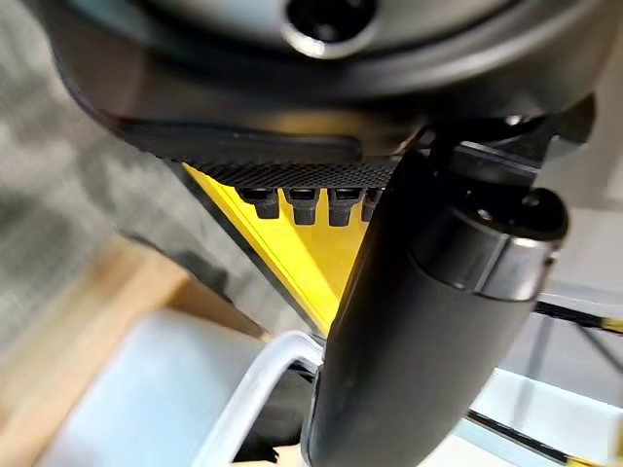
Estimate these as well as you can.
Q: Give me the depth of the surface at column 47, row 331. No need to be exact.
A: Around 49 cm.
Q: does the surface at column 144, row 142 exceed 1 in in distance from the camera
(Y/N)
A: Y.
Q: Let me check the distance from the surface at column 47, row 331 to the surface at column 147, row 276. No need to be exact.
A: Around 17 cm.
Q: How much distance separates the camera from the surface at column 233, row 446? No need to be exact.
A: Around 32 cm.
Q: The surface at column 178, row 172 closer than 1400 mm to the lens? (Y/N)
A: Y.
